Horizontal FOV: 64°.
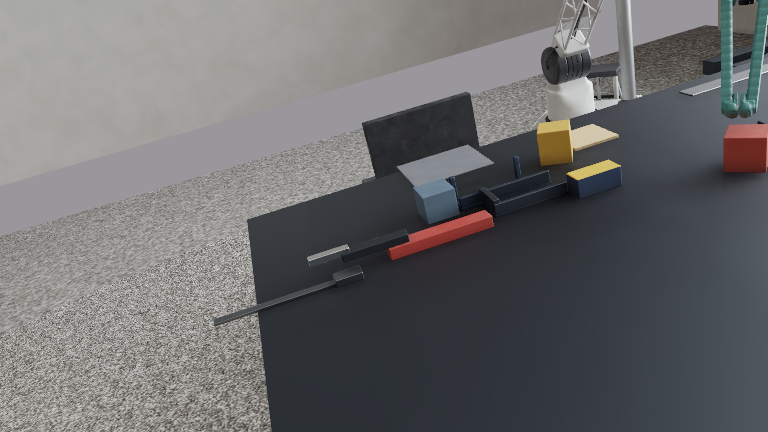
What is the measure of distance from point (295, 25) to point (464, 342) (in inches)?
242.52

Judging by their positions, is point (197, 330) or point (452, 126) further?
point (197, 330)

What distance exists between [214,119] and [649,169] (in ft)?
19.618

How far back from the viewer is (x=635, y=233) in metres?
1.213

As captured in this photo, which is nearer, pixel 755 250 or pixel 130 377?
pixel 755 250

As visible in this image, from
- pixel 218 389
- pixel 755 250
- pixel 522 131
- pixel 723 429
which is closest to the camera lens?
pixel 723 429

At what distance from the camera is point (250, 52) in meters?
6.649

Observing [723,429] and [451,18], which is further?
[451,18]

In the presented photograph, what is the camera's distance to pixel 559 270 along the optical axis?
115.8 centimetres

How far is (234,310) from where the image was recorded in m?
3.036

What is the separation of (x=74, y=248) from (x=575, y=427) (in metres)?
4.258

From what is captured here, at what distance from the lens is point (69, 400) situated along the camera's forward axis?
2.666 metres

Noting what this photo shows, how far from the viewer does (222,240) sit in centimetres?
385.3

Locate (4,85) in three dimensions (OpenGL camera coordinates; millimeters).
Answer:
(-3787, 1302, -6195)

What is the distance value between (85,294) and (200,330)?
1.090m

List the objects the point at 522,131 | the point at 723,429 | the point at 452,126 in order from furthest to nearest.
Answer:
the point at 522,131 → the point at 452,126 → the point at 723,429

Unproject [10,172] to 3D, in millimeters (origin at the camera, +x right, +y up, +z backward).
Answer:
(-3909, 455, -6498)

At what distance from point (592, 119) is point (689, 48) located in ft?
13.496

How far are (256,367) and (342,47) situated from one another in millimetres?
4965

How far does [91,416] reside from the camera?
2527 millimetres

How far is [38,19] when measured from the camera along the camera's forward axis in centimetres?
606.2

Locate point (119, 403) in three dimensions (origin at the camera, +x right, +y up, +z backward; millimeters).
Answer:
(-1092, -774, -2563)

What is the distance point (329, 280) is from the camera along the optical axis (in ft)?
4.348
